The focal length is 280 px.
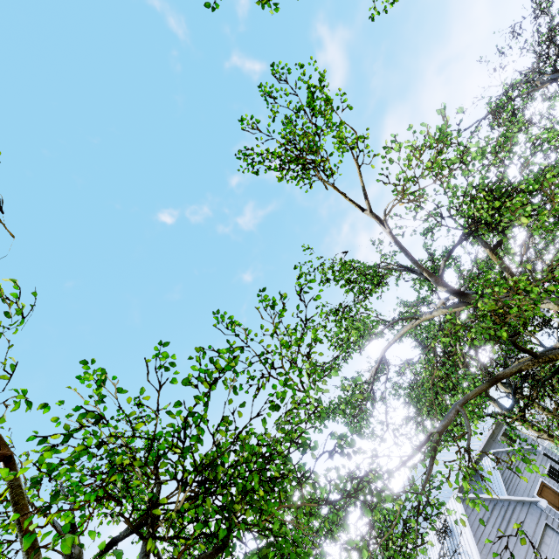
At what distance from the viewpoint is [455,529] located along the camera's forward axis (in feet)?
52.5

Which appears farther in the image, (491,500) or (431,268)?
(491,500)

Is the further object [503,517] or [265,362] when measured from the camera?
[503,517]

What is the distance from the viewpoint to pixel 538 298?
5.68 meters

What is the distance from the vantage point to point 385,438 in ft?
36.2

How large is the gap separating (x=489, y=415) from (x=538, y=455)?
1639 cm

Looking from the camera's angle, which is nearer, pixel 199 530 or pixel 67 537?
pixel 67 537

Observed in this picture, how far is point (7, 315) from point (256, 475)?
441 cm

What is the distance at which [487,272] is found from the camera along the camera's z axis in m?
6.81

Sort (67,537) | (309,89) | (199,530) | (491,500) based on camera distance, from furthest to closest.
(491,500) → (309,89) → (199,530) → (67,537)

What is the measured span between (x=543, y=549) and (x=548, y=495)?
863cm

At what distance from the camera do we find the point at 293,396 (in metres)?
5.48

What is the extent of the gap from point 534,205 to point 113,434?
8205mm

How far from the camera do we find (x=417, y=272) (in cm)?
1050

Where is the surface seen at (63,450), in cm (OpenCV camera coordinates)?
(-402, 317, 520)

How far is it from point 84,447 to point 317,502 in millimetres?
5764

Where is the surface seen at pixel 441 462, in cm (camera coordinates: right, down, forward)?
(1569, 1772, 2706)

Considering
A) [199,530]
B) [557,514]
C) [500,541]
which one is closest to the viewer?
[199,530]

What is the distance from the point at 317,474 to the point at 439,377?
27.4 ft

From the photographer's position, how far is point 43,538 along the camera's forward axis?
3.03 meters

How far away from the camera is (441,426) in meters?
7.68

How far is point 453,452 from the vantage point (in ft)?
89.5

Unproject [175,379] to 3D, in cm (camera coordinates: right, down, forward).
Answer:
(-164, 157, 439)
